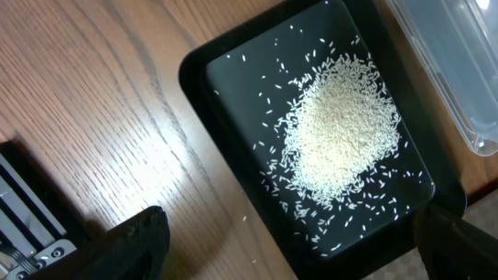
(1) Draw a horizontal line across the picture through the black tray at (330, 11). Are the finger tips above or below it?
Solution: In the picture, the finger tips are below the black tray at (330, 11).
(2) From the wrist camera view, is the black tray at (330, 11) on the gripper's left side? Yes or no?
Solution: No
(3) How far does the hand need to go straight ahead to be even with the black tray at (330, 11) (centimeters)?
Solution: That'd be 24.5 cm.
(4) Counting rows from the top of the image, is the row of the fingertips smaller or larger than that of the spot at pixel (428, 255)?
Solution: The row number is smaller for the fingertips.
